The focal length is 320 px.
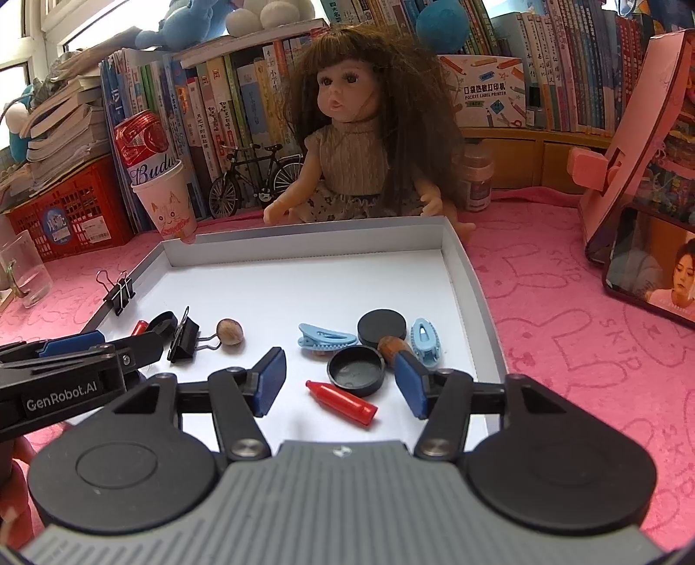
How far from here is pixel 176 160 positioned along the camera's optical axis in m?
0.374

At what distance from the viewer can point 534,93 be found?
1.049 ft

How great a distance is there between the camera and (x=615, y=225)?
0.680 feet

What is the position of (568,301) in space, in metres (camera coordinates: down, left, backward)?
(0.020, -0.180, -0.215)

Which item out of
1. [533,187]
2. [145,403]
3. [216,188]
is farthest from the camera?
[216,188]

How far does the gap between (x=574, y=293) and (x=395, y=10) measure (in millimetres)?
408

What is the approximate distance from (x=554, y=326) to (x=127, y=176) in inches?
22.55

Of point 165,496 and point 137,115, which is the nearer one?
point 165,496

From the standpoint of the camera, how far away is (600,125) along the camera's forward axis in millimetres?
345

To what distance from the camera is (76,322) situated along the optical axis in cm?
27.3

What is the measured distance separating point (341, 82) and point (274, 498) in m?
0.314

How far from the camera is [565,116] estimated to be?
333 mm

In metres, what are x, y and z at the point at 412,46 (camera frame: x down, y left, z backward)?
(-0.227, -0.067, -0.255)

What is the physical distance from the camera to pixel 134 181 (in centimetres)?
34.1

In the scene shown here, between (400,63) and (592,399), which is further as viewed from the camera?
(400,63)

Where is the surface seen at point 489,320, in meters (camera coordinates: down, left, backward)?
(0.024, -0.081, -0.166)

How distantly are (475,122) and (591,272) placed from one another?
23.3cm

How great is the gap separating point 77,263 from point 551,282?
0.660 meters

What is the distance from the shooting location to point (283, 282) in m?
0.279

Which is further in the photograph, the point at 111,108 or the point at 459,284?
the point at 111,108

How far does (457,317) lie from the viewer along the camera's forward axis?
8.60 inches

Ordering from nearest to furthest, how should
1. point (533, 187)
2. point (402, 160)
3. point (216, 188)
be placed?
point (402, 160) → point (533, 187) → point (216, 188)

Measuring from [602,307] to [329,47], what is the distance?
327mm
